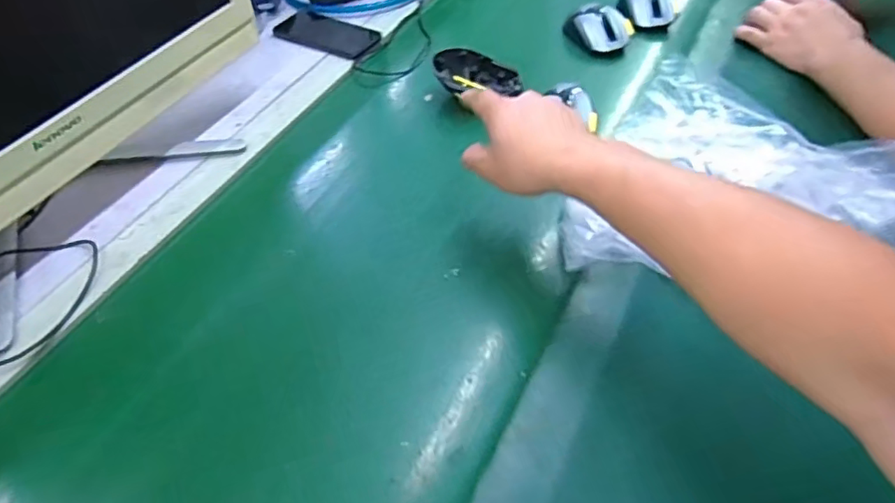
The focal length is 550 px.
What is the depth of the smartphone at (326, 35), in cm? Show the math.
Opposite edges: (282, 21), (373, 48)
True span parallel to the image plane ≈ 14.5 cm
Span in pixels = √((373 - 282)² + (48 - 21)²) = 95 px
Distance = focal length · true span / span in pixels = 550 · 14.5 / 95 = 83.9 cm
